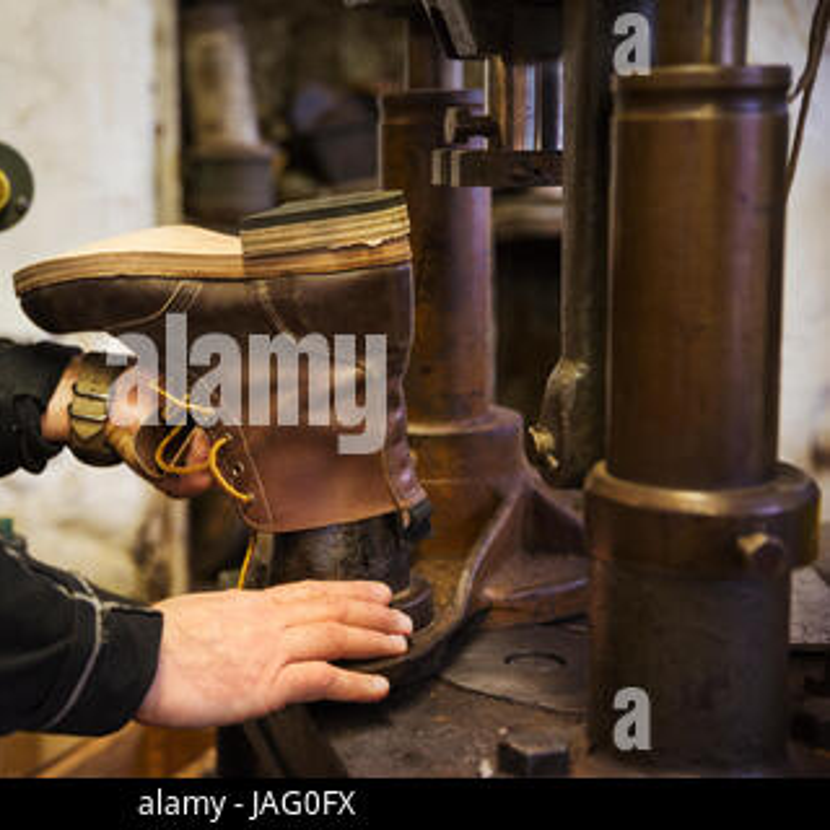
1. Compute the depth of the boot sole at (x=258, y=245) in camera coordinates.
approximately 4.9 feet
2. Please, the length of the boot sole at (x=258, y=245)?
approximately 0.9 feet
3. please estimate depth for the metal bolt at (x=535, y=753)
approximately 4.4 feet
